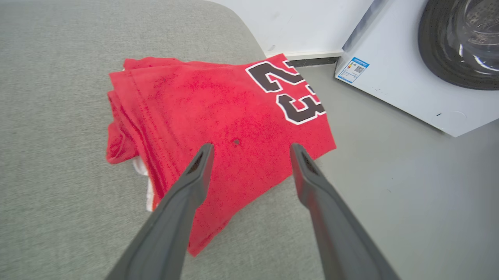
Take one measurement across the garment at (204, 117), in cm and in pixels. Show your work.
Physical span ~ 18.7 cm
Edge pixels: (158, 58), (263, 193)
Span in the image = sqrt((263 - 158)**2 + (193 - 58)**2) = 171 px
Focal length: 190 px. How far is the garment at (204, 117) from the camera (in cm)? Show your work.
Depth = focal length * physical span / span in the image = 190 * 18.7 / 171 = 20.8 cm
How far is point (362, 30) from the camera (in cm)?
71.4
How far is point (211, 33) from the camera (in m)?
0.305
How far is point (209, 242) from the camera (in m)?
0.156
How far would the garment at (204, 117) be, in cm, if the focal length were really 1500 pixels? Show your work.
Depth = focal length * physical span / span in the image = 1500 * 18.7 / 171 = 164.0 cm
